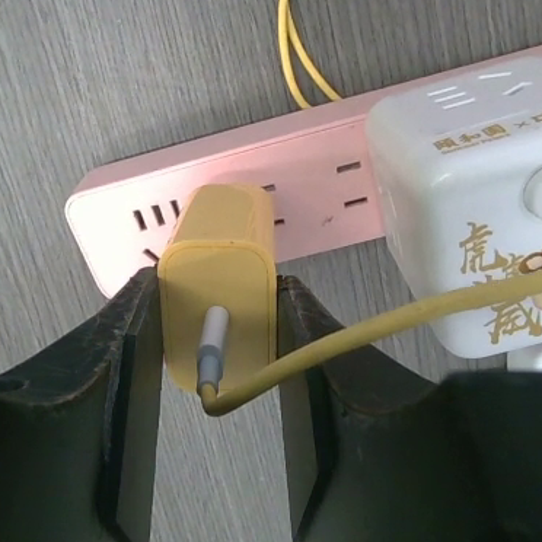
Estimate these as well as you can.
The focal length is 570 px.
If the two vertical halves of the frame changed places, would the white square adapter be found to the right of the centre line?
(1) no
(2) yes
(1) no

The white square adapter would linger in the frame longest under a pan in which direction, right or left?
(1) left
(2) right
(2) right

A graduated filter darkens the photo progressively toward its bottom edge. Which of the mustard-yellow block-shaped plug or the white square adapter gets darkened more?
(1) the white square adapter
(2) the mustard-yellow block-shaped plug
(2) the mustard-yellow block-shaped plug

